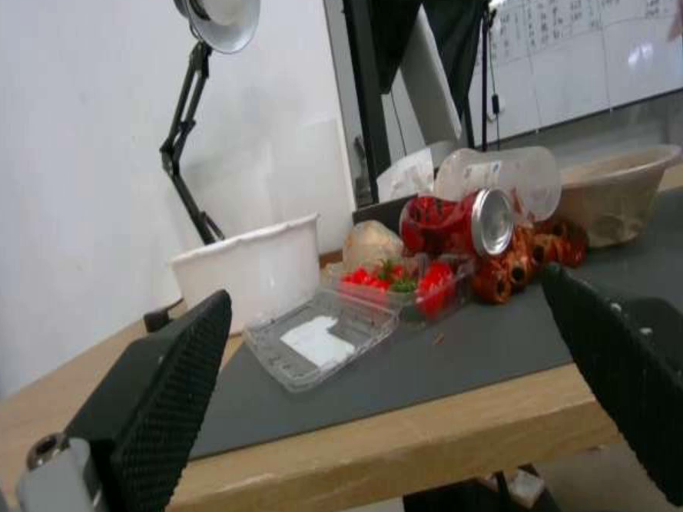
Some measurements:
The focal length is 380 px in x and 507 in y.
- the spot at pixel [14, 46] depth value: 0.85 meters
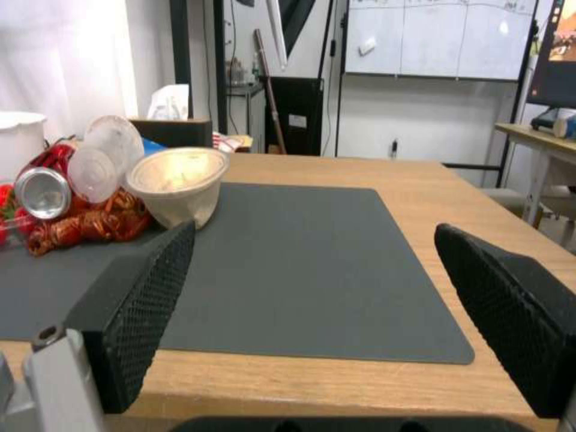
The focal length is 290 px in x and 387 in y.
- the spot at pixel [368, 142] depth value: 2.98 meters
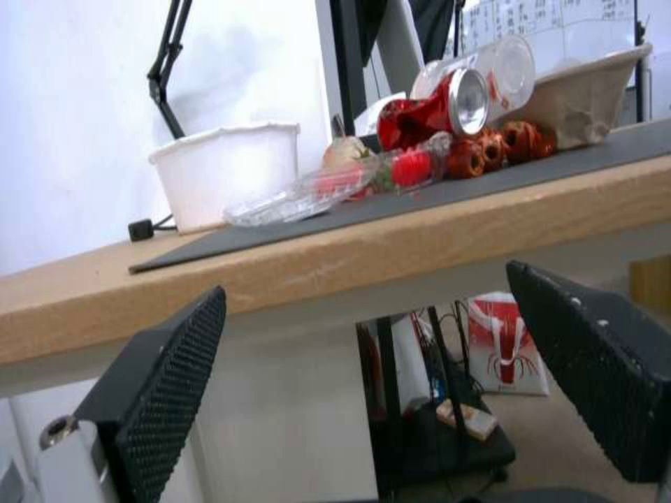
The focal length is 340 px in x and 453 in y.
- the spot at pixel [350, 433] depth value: 0.94 meters
